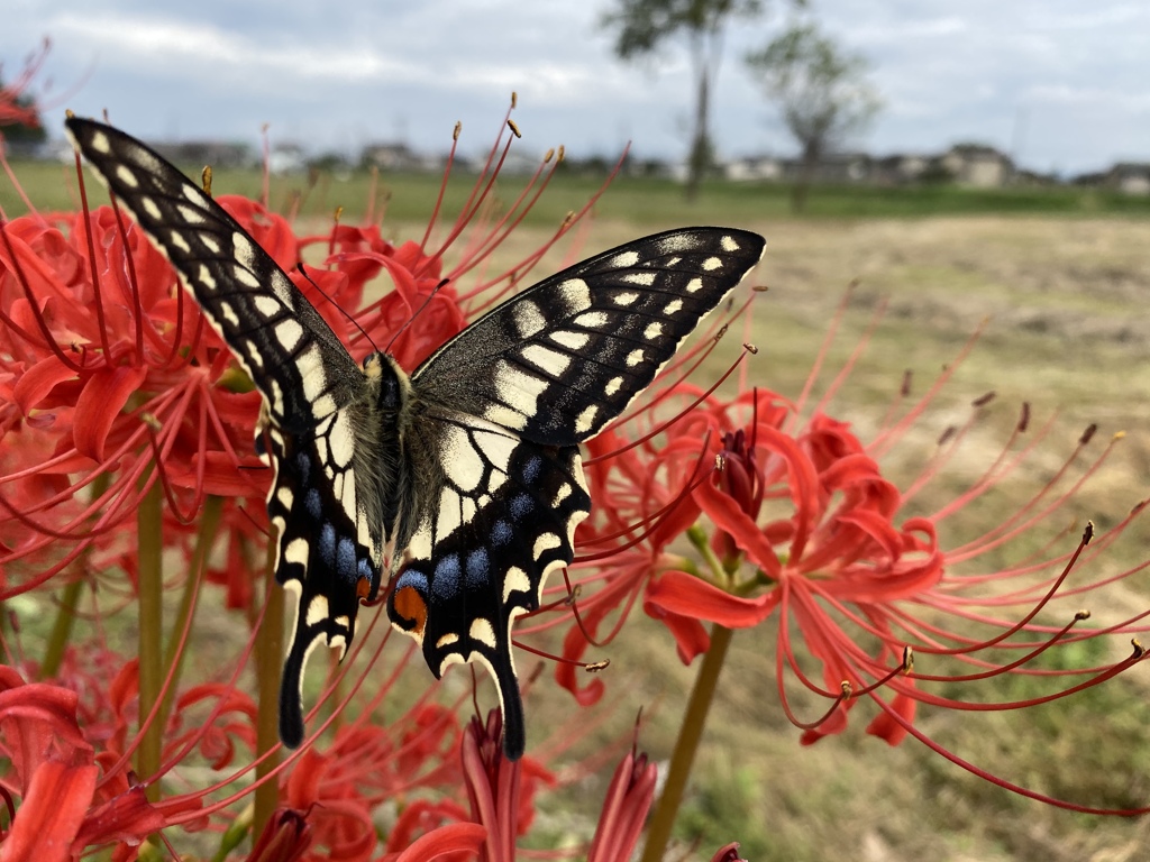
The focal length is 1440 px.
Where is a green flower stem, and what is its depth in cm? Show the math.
Location: (149, 632)
Endpoints: (145, 478), (149, 800)
Apparent span = √((149 - 145)² + (800 - 478)²) = 322 px
True span ≈ 5.5 cm
Depth = focal length · true span / apparent span = 1440 · 5.5 / 322 = 24.6 cm
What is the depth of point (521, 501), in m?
0.279
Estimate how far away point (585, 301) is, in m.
0.280
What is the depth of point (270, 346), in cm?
24.3
